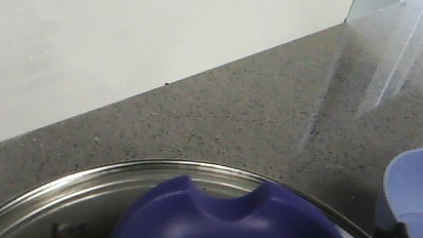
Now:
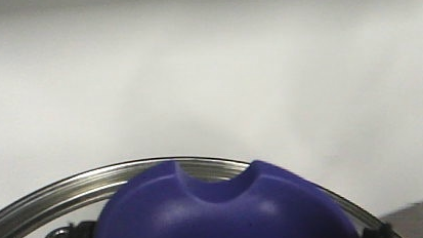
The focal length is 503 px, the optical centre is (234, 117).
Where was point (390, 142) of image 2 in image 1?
[133, 6]
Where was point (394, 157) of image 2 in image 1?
[140, 25]
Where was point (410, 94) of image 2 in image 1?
out of view
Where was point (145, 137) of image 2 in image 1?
out of view
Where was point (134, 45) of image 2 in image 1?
out of view
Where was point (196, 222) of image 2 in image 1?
moved
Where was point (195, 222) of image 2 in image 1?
moved
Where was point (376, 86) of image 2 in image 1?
out of view
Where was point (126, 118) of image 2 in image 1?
out of view
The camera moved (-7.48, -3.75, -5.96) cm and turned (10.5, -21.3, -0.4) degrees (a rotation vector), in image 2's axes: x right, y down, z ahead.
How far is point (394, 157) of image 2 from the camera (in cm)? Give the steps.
Same point in image 1: (140, 25)
Lens distortion: small
Without the rotation = (140, 25) rotated by (-10.5, 21.3, 0.4) degrees = (330, 119)
Disparity in x = 330 - 394 = -64 px
Pixels from centre = 330 - 234 = 96 px
Depth = (focal length · move right - pixels from centre · move ahead) / disparity = (503 · (-7.48) - 96 · (-5.96)) / (-64) = (-3762.44 - (-572.16)) / (-64) = -3190.28 / (-64) = 49.8 cm
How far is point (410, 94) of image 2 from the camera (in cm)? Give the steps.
Same point in image 1: out of view, so can't triangulate
Depth ≈ 47.8 cm
